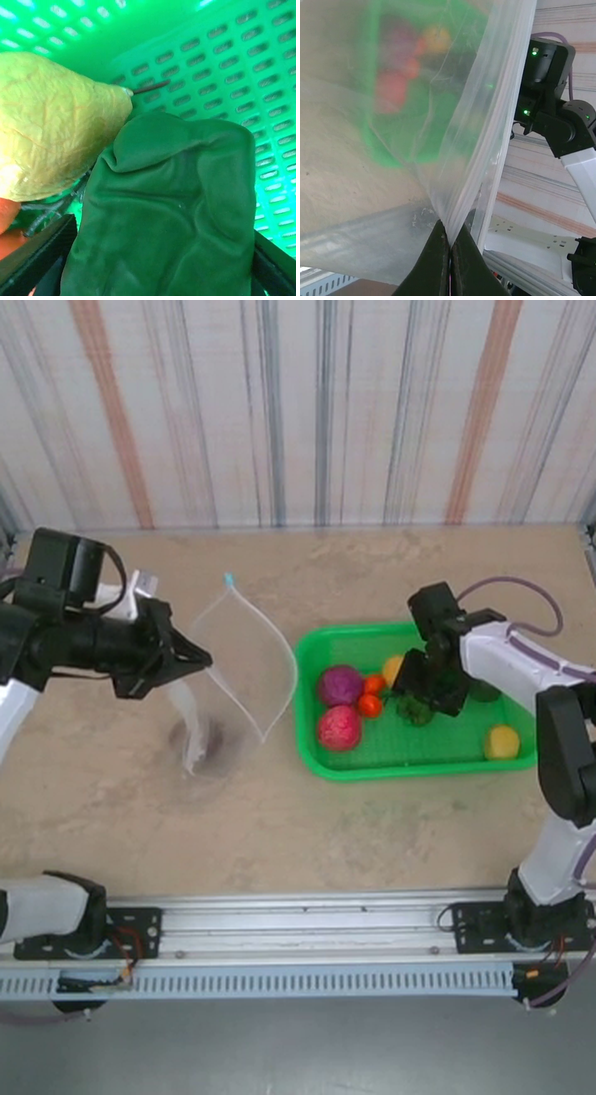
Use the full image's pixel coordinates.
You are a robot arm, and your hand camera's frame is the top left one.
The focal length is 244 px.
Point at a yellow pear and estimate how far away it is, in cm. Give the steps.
Position in the image: (34, 123)
Edges: (2, 198), (52, 62)
Size in pixels = √((52 - 2)² + (198 - 62)²) = 145 px
True size ≈ 5.0 cm
Depth = focal length · true size / size in pixels = 244 · 5.0 / 145 = 8.4 cm
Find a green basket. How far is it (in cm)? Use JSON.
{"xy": [274, 92], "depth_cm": 10.0}
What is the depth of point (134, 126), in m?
0.084
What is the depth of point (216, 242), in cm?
7.1
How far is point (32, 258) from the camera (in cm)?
6.8
